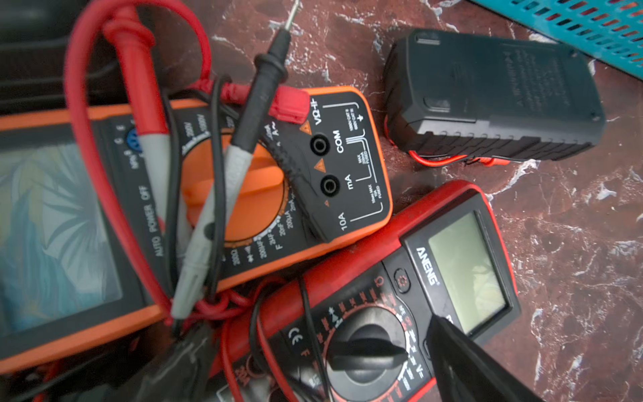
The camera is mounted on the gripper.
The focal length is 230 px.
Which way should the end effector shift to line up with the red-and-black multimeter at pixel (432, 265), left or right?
right
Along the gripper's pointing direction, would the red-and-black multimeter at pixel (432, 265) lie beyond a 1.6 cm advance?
Yes
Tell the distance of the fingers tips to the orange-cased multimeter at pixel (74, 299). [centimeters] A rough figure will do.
9
